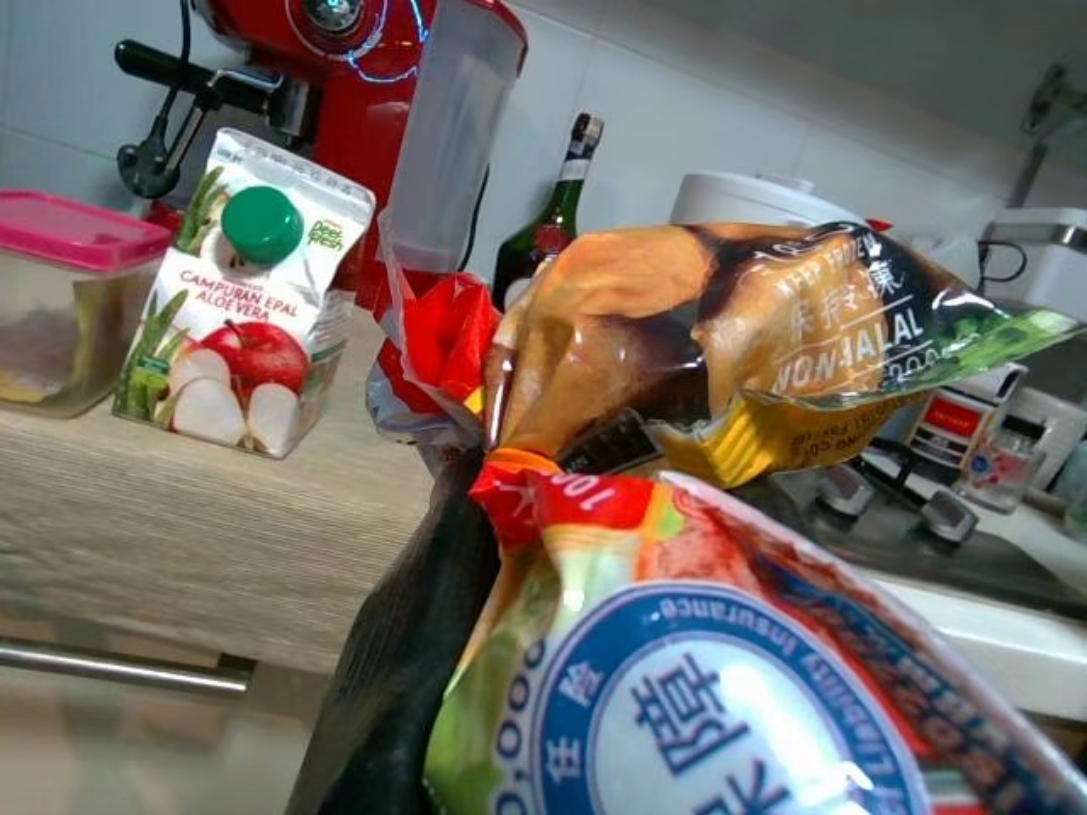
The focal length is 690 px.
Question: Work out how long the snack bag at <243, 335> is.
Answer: 11.6cm

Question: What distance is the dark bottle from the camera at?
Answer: 69.2cm

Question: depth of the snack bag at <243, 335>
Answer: 26.2cm

